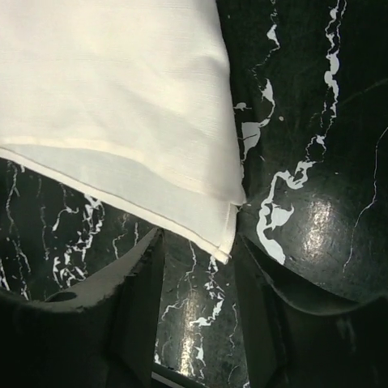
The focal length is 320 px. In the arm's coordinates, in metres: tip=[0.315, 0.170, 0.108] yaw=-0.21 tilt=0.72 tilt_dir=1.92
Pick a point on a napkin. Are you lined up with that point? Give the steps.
Napkin: at (83, 90)
Going straight down, the gripper lands at: (250, 191)
Offset right in the image: about -0.142 m
Offset up in the image: about 0.074 m
Image right, in the arm's axes = (cos(yaw), sin(yaw)) = (cos(-0.21), sin(-0.21)) = (0.978, -0.208)
Image up, in the arm's axes = (-sin(yaw), cos(yaw)) = (0.208, 0.978)
Move = offset right * image right + offset up * image up = -0.142 * (0.978, -0.208) + 0.074 * (0.208, 0.978) = (-0.123, 0.102) m
New position = tip + move = (0.315, 0.170) + (-0.123, 0.102) = (0.192, 0.272) m
Distance to move = sqrt((-0.123)^2 + 0.102^2) = 0.160 m
Lined up (within 0.02 m)? 0.160 >= 0.02, so no
